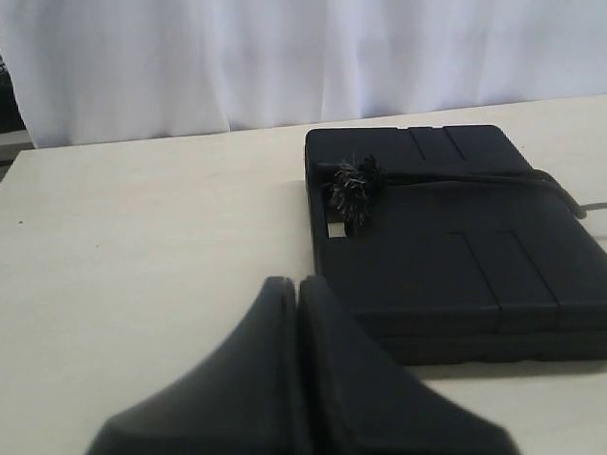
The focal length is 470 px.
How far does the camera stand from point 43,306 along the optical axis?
389mm

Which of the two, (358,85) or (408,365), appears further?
(358,85)

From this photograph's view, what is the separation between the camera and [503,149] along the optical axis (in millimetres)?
461

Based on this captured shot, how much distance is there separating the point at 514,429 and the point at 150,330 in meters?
0.257

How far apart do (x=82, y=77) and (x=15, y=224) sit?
210 mm

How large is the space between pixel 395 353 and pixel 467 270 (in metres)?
0.075

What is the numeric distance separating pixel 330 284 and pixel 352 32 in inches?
16.60

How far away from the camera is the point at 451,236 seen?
35.8 centimetres

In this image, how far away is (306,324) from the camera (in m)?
0.094

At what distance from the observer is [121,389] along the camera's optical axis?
1.063 feet

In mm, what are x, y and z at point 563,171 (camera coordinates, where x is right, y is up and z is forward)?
(299, 65, 549)

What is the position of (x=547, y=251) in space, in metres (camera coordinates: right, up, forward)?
(0.174, -0.017, 0.343)

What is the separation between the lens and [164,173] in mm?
567

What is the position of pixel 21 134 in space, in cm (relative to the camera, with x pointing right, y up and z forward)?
(-39.9, 13.2, 67.0)

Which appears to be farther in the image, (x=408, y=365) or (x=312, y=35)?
(x=312, y=35)

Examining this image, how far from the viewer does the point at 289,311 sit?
0.096 metres

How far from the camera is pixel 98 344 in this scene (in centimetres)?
35.5

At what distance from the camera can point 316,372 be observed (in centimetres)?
7.6

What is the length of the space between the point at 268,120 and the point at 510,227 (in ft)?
1.304

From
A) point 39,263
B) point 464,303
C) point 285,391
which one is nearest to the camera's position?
point 285,391

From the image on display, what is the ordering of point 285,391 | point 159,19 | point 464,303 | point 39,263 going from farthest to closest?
point 159,19 → point 39,263 → point 464,303 → point 285,391

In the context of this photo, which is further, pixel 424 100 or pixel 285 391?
pixel 424 100

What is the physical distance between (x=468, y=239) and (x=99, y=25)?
0.482m
